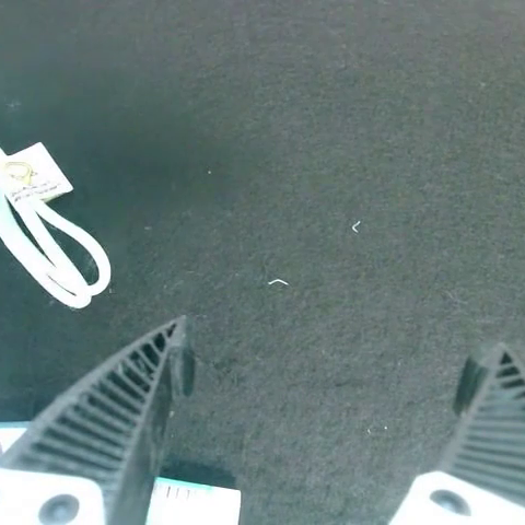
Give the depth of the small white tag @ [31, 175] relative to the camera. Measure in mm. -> 249 mm
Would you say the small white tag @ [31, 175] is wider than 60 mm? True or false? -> False
